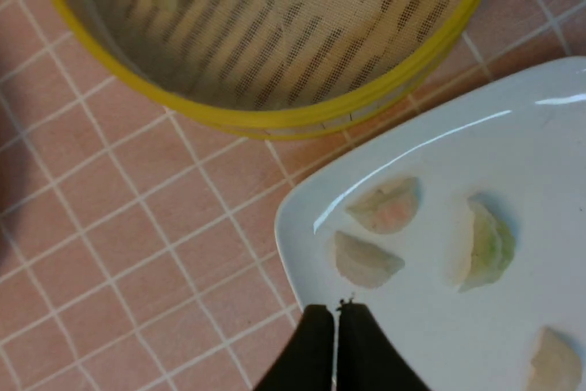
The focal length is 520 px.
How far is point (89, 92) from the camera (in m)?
0.348
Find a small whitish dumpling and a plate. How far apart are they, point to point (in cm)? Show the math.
Small whitish dumpling: at (366, 263), depth ~ 33.5 cm
Plate: at (540, 142), depth ~ 32.7 cm
Gap across the image ~ 13.3 cm
Depth gap = 33.5 - 32.7 = 0.8 cm
Total distance = sqrt(gap across the image**2 + depth gap**2) = sqrt(13.3**2 + 0.8**2) = 13.3 cm
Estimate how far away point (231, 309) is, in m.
0.351
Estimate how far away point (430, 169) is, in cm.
33.2
